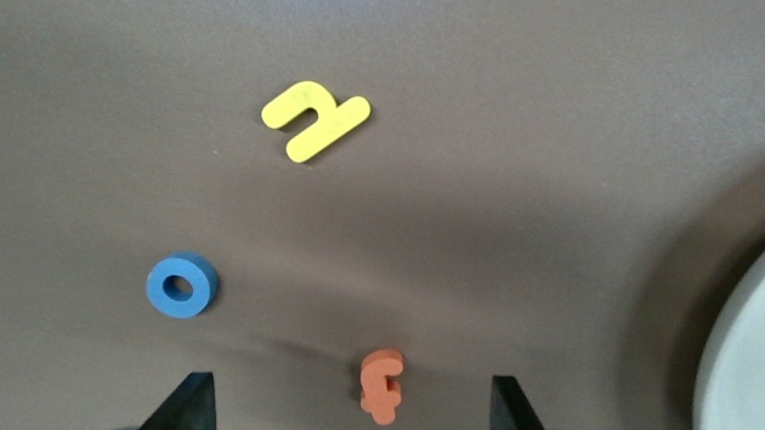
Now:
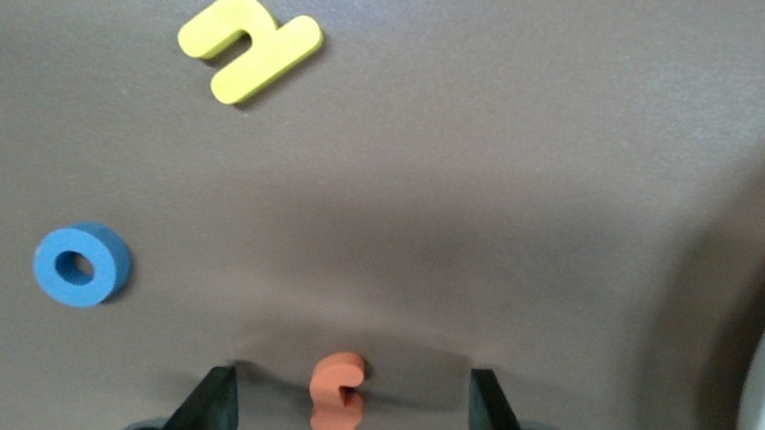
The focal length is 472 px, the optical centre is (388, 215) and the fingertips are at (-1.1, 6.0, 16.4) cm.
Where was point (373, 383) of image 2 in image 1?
[410, 370]
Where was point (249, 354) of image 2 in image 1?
[311, 349]
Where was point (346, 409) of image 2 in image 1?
[389, 394]
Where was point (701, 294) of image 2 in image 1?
[675, 282]
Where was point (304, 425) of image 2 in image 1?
[354, 406]
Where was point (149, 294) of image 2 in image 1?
[233, 307]
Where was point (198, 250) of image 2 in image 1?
[271, 271]
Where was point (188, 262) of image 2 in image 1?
[264, 281]
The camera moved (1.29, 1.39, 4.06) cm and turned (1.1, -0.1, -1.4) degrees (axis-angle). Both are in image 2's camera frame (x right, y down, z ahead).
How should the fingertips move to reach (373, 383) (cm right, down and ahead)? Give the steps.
In image 1: (410, 370)
Lens distortion: small
Without the rotation = (410, 370) rotated by (-1.1, 0.1, 1.4) degrees = (407, 381)
Shift in x = 407 - 373 = 34 px
Pixels from centre = 407 - 388 = 19 px
Depth = (focal length * move right - pixels from centre * move ahead) / shift = (472 * 1.29 - 19 * 4.06) / 34 = (608.88 - 77.14) / 34 = 531.74 / 34 = 15.6 cm
Right of the camera = (x - centre x) * depth / focal length = (373 - 388) * 15.6 / 472 = -0.5 cm
Down from the camera = (y - centre y) * depth / focal length = (383 - 215) * 15.6 / 472 = 5.6 cm
Offset = (right, down, depth) - fingertips = (-0.5, 5.6, 15.6) - (-1.1, 6.0, 16.4) = (0.6, -0.4, -0.8) cm
Between the fingers? yes
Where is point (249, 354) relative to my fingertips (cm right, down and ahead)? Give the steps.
In image 1: (311, 349)
Lens distortion: small
Without the rotation = (311, 349) rotated by (-1.1, 0.1, 1.4) degrees = (308, 357)
Shift in x = 308 - 249 = 59 px
Pixels from centre = 308 - 388 = -80 px
Depth = (focal length * move right - pixels from centre * move ahead) / shift = (472 * 1.29 - (-80) * 4.06) / 59 = (608.88 - (-324.8)) / 59 = 933.68 / 59 = 15.8 cm
Right of the camera = (x - centre x) * depth / focal length = (249 - 388) * 15.8 / 472 = -4.7 cm
Down from the camera = (y - centre y) * depth / focal length = (354 - 215) * 15.8 / 472 = 4.7 cm
Offset = (right, down, depth) - fingertips = (-4.7, 4.7, 15.8) - (-1.1, 6.0, 16.4) = (-3.6, -1.3, -0.6) cm
Between the fingers? maybe
